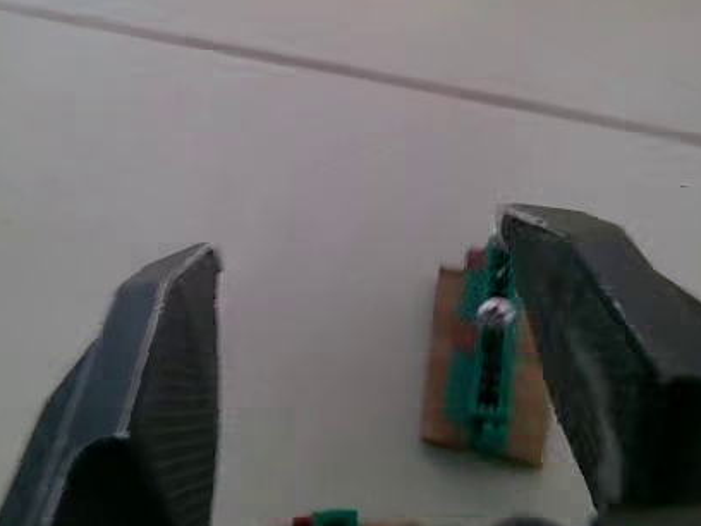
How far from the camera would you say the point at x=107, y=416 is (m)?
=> Roughly 0.063 metres.
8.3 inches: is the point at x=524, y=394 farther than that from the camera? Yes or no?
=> No
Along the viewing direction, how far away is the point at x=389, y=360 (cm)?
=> Close to 15.7 centimetres.
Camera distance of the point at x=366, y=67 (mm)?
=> Roughly 224 millimetres.
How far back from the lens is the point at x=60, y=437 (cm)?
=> 6.2 centimetres, roughly.
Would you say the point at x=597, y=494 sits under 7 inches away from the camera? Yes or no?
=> Yes
